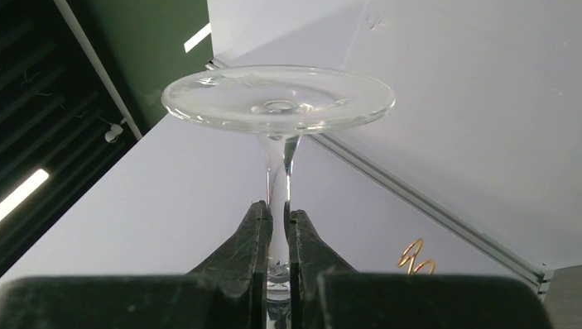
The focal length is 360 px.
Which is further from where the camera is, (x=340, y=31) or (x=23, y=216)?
(x=23, y=216)

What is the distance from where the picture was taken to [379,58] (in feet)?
2.06

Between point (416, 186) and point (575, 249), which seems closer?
point (575, 249)

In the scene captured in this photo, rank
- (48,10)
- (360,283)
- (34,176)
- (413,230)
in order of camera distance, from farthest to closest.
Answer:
(34,176) > (48,10) > (413,230) > (360,283)

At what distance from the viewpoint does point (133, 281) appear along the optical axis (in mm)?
34

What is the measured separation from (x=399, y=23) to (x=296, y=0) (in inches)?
7.73

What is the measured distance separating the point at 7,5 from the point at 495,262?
6.664 ft

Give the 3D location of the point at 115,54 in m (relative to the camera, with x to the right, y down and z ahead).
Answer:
(-0.946, -0.590, 1.928)

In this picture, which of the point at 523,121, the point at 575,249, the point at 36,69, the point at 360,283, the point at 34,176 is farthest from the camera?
the point at 34,176

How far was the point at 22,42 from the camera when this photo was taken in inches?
64.96

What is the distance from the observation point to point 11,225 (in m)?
2.06

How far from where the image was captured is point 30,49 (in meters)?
1.70

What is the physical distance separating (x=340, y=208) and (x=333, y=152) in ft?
0.48

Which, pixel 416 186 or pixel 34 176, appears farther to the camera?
pixel 34 176

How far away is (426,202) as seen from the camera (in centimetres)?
84.3

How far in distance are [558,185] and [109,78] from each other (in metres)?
2.09

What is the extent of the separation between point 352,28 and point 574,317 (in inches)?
24.87

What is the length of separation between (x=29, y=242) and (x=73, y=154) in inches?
23.35

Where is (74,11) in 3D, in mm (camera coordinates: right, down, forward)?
(-993, -702, 1636)

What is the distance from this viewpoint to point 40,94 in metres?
1.85

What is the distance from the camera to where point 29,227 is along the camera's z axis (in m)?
2.16

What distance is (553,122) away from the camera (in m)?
0.52

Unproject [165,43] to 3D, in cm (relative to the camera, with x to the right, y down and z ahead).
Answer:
(-54.7, -52.6, 156.1)
